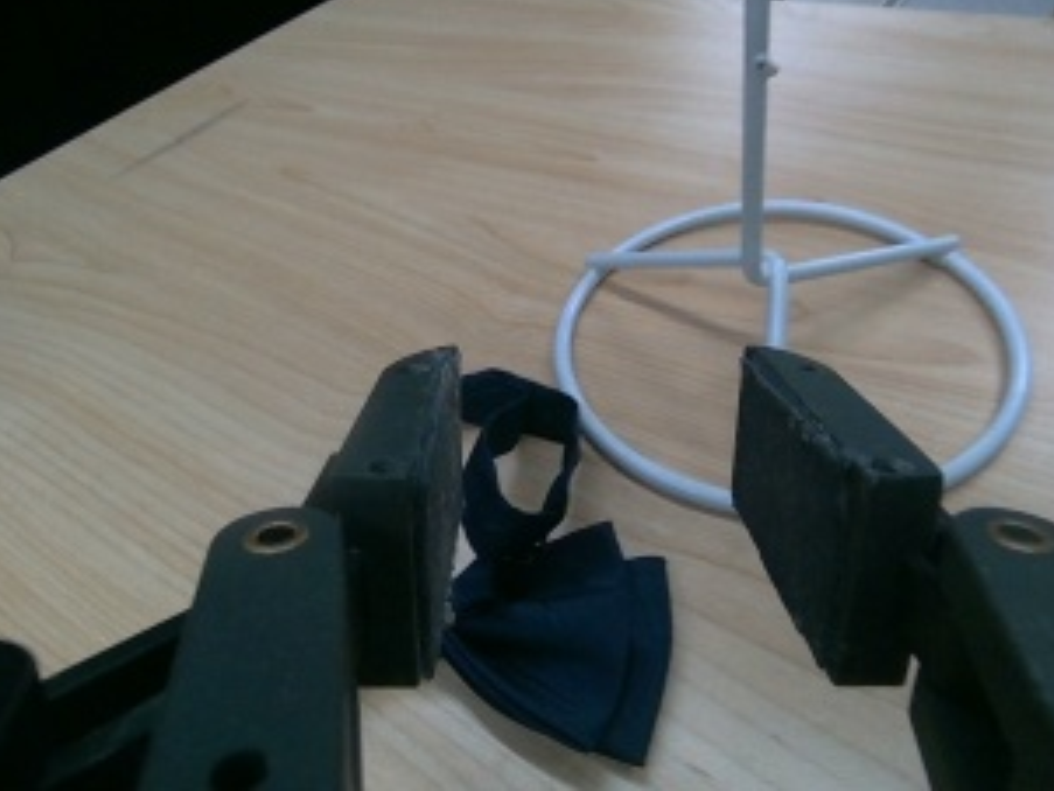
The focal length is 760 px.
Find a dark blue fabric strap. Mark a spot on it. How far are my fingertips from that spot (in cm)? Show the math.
Where the fingertips would meet: pixel (601, 414), depth ≈ 11.2 cm
Dark blue fabric strap: pixel (555, 645), depth ≈ 16.5 cm
Forward = object depth − fingertip depth = 16.5 − 11.2 = 5.3 cm
Right of the fingertips ≈ -0.6 cm
Down from the fingertips ≈ 5.3 cm
Total distance = √(forward² + right² + down²) = √(5.3² + (-0.6)² + 5.3²) = 7.5 cm
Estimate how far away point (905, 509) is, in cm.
7.2
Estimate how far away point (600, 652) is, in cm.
16.2
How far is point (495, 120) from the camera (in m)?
0.368
